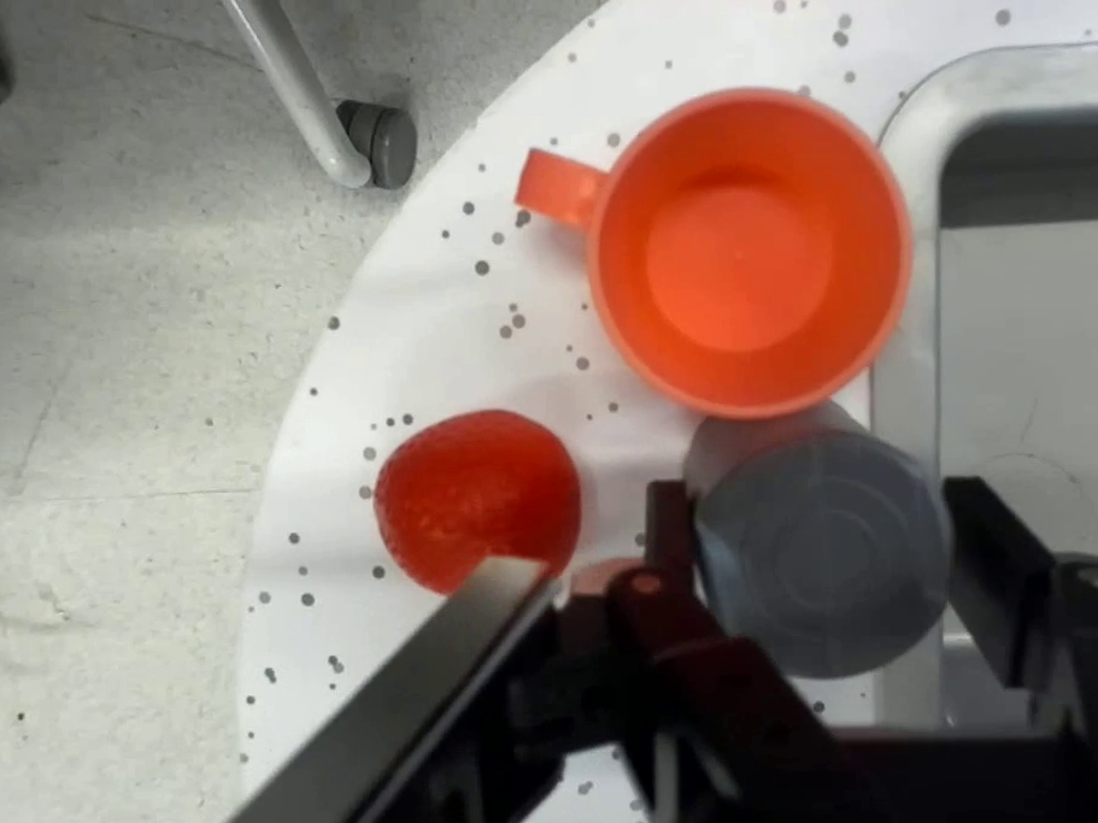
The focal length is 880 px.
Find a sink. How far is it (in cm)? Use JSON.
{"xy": [1064, 301], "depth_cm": 25.9}
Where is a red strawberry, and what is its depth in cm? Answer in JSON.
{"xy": [477, 498], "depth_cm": 17.7}
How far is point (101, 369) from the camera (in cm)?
79.0
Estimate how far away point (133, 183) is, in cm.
76.2
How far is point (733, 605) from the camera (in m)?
0.146
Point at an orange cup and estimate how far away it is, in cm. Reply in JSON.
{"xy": [744, 259], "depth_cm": 19.5}
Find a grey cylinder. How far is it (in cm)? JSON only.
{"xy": [821, 568], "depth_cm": 14.4}
